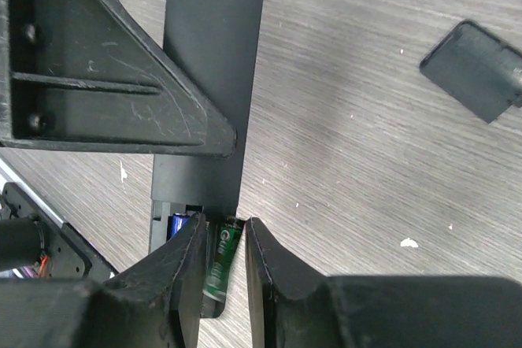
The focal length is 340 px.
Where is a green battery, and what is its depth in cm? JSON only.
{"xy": [228, 234], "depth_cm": 15.1}
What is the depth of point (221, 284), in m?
0.149
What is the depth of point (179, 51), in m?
0.134
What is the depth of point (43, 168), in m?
0.446
